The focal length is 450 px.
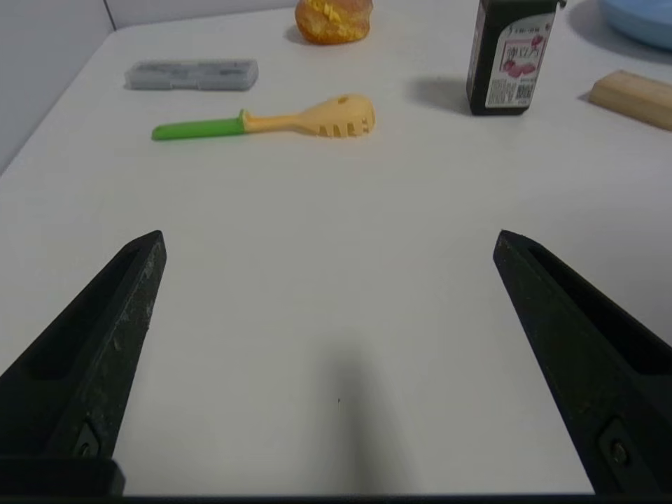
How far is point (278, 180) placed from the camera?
0.984 feet

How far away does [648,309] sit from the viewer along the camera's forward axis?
0.710 feet

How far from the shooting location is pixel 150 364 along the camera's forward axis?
0.20 m

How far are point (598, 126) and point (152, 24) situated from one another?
50.4 centimetres

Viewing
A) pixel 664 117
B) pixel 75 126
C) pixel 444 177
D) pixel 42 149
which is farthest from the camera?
pixel 75 126

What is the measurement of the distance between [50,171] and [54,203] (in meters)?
0.04

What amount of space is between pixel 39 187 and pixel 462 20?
43.5 centimetres

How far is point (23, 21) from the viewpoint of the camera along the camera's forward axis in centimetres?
36.5

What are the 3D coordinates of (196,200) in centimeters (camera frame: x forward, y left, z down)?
(28.8, 9.2, -3.4)

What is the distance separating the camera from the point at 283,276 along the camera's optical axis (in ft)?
0.78

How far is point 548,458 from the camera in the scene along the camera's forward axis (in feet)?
0.56

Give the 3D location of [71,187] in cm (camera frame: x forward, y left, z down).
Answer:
(30.6, 18.9, -4.6)

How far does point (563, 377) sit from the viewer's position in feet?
0.32

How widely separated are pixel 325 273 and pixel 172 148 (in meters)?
0.18

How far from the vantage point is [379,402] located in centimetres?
18.8

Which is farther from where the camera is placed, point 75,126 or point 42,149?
point 75,126

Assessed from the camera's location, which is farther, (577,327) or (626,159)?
(626,159)

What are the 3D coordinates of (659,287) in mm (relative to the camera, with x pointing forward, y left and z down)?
(225, -151, 17)

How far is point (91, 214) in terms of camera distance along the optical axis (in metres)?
0.28

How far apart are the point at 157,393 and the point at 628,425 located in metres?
0.17

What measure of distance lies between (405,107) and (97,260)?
9.83 inches

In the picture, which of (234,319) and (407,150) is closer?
(234,319)

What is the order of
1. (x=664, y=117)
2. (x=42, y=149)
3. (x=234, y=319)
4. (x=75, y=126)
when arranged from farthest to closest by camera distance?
(x=75, y=126), (x=42, y=149), (x=664, y=117), (x=234, y=319)
